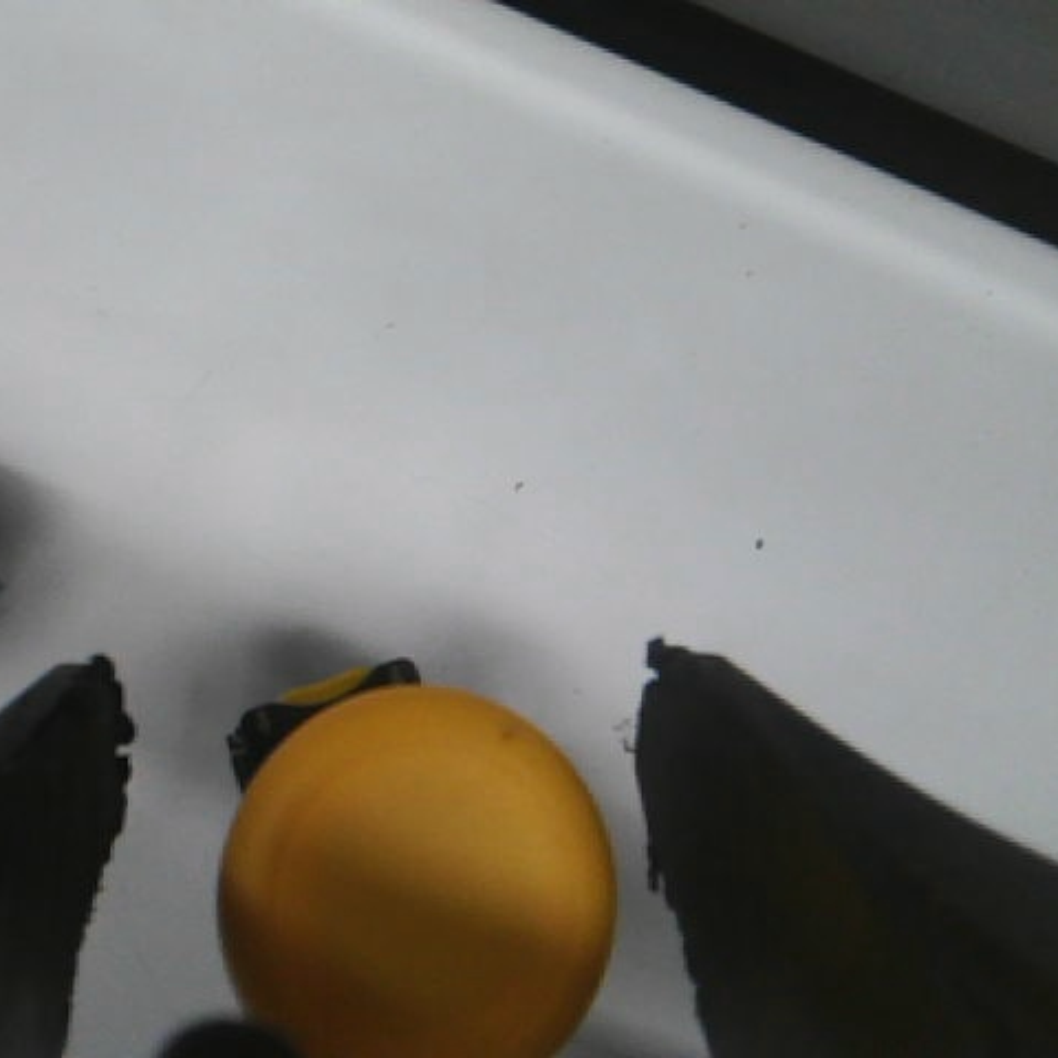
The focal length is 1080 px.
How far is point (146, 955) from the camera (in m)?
0.17
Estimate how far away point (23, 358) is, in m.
0.18
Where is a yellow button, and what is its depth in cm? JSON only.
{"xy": [417, 873], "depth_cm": 10.3}
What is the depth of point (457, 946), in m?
0.10
